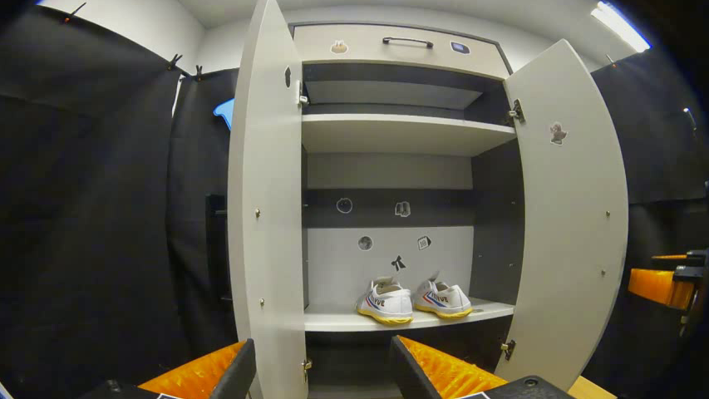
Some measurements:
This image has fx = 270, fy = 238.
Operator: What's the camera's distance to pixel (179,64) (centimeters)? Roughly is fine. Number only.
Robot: 86
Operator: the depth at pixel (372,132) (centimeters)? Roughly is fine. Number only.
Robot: 55
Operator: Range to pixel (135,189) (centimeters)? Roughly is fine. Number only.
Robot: 67
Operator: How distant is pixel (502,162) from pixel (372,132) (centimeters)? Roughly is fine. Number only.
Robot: 33
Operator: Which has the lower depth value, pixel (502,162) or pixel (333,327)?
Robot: pixel (333,327)
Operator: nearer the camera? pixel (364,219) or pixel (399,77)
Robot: pixel (399,77)
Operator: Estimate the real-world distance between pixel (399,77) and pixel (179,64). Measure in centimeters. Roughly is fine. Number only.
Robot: 100
